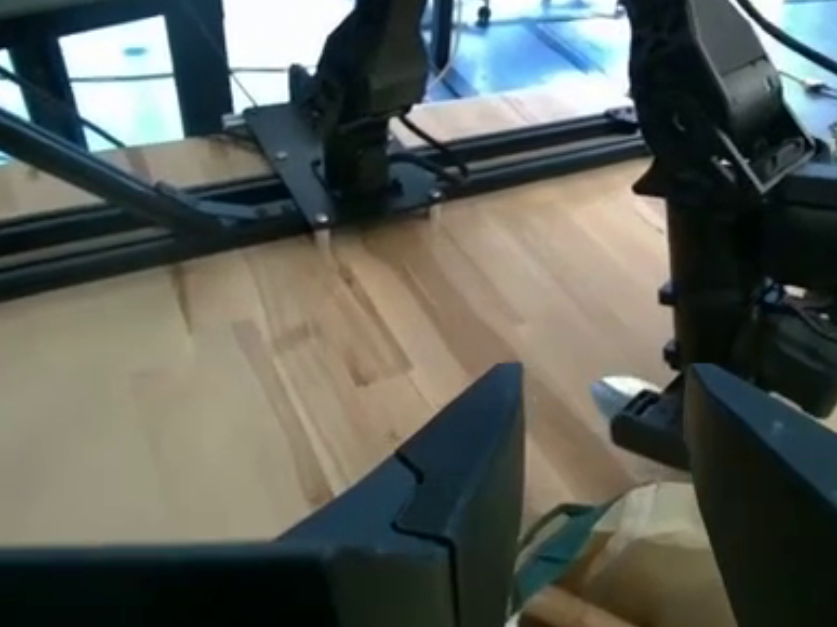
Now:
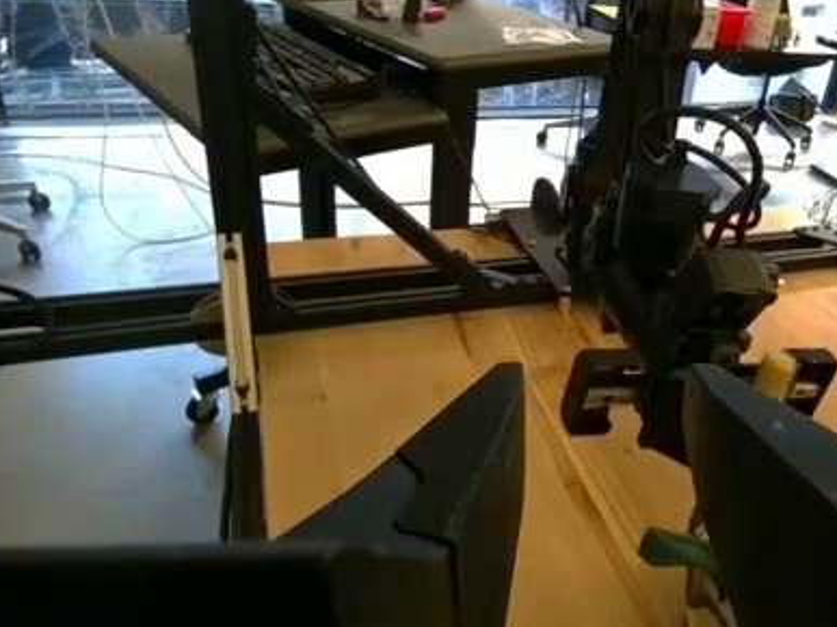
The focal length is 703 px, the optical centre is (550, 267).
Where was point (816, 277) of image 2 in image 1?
[628, 170]
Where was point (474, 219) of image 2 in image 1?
[233, 110]
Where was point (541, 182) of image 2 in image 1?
[296, 69]
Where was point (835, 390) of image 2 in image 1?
[644, 316]
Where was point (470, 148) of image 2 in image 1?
[216, 18]
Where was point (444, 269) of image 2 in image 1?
[141, 211]
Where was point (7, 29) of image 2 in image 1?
out of view
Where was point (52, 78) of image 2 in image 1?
out of view
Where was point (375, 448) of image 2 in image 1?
[35, 493]
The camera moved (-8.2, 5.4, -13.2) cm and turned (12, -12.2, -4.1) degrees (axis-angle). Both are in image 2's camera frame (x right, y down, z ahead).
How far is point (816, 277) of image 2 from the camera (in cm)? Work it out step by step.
Match in image 1: (628, 170)
Lens distortion: small
With the camera's turn undone = (628, 170) rotated by (-12, 12.2, 4.1) degrees = (787, 329)
Disparity in y = 329 − 277 = 52 px
Pixels from centre = 329 − 267 = 62 px
Depth = (focal length × move down − pixels from centre × move ahead) ÷ disparity = (703 × 5.4 − 62 × (-13.2)) ÷ 52 = (3796.2 − (-818.4)) ÷ 52 = 4614.6 ÷ 52 = 88.7 cm
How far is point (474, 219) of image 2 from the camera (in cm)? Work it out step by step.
Match in image 1: (233, 110)
Lens distortion: small
With the camera's turn undone = (233, 110) rotated by (-12, 12.2, 4.1) degrees = (411, 250)
Disparity in x = 411 − 474 = -63 px
Pixels from centre = 411 − 550 = -139 px
Depth = (focal length × move right − pixels from centre × move ahead) ÷ disparity = (703 × (-8.2) − (-139) × (-13.2)) ÷ (-63) = (-5764.6 − 1834.8) ÷ (-63) = -7599.4 ÷ (-63) = 120.6 cm
